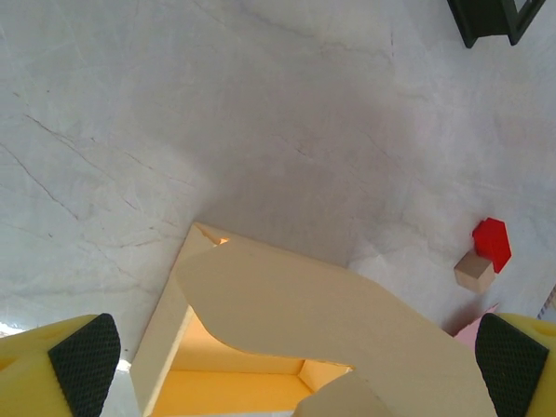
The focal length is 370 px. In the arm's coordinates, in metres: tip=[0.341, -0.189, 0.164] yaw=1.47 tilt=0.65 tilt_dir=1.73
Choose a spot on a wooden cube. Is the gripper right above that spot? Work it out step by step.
Wooden cube: pixel (475, 273)
Where the gripper would land: (139, 197)
Offset right in the picture ≈ 0.330 m
Offset up in the picture ≈ -0.142 m
Picture right, in the arm's axes = (cos(yaw), sin(yaw)) = (cos(1.47), sin(1.47)) = (0.101, 0.995)
Picture up, in the arm's axes = (-sin(yaw), cos(yaw)) = (-0.995, 0.101)
Move = offset right · picture right + offset up · picture up = 0.330 · (0.101, 0.995) + (-0.142) · (-0.995, 0.101) = (0.175, 0.314) m
Target = tip + move = (0.341, -0.189) + (0.175, 0.314) = (0.516, 0.125) m
Distance to move = √(0.175² + 0.314²) = 0.359 m
Lined up (within 0.02 m)? 0.359 ≥ 0.02, so no
